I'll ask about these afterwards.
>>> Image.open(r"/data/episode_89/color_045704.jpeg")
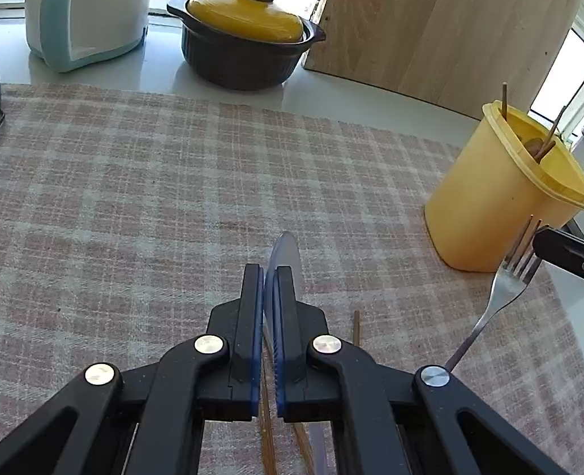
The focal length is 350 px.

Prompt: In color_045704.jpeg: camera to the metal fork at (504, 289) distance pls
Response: 0.198 m

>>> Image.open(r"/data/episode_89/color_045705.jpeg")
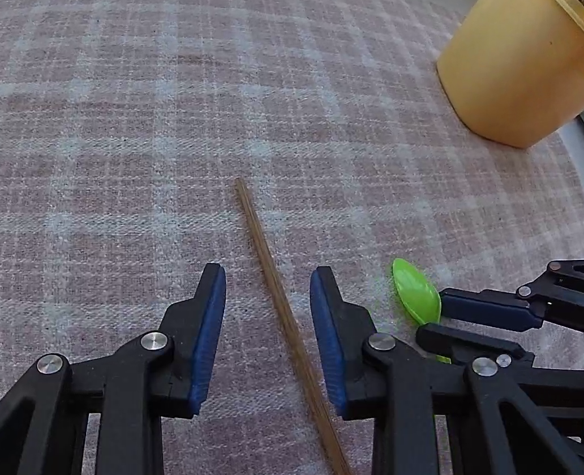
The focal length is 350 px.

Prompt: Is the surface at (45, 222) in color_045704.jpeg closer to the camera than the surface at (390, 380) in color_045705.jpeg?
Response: no

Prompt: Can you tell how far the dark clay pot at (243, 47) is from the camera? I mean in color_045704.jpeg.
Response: 0.323 m

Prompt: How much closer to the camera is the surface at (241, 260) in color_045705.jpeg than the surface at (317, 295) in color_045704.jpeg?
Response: 0.111 m

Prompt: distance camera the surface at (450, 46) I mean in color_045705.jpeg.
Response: 0.246 m

